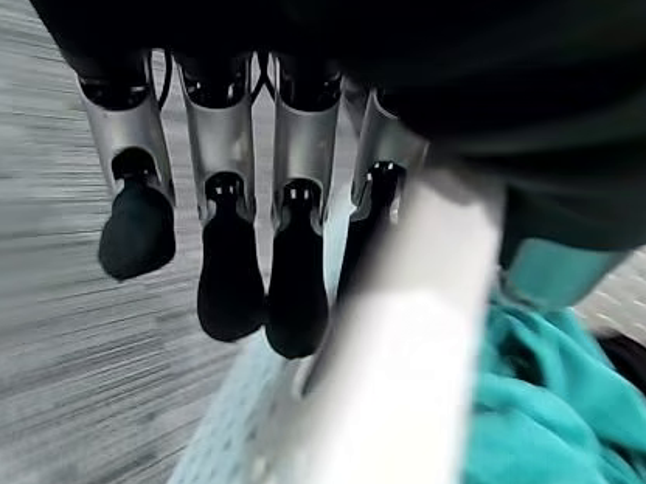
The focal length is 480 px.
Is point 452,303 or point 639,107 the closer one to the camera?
point 639,107

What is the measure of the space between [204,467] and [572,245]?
0.114m

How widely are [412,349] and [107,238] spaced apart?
81 mm

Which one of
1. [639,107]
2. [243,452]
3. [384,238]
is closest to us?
[639,107]

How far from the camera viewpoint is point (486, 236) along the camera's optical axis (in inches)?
3.88

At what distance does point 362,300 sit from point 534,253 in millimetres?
44

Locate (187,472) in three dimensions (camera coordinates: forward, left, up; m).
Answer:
(0.145, 0.042, -0.072)

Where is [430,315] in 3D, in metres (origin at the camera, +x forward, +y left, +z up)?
(0.134, -0.029, -0.020)

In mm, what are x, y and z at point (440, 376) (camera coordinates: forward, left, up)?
(129, -30, -35)

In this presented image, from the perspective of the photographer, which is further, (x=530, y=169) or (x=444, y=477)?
(x=444, y=477)

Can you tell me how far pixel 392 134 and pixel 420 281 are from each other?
59mm

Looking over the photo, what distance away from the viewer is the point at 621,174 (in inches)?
3.20

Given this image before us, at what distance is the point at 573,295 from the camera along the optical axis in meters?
0.128

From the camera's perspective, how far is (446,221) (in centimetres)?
9.6

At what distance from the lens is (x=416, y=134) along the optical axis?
3.35 inches

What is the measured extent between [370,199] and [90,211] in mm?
768

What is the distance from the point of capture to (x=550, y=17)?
58 millimetres

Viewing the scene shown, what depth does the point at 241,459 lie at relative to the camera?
130mm

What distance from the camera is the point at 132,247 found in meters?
0.104

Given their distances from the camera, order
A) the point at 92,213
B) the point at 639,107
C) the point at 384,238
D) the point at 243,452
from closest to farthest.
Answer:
the point at 639,107
the point at 384,238
the point at 243,452
the point at 92,213

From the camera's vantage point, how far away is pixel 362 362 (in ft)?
0.419

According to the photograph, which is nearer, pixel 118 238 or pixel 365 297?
pixel 118 238
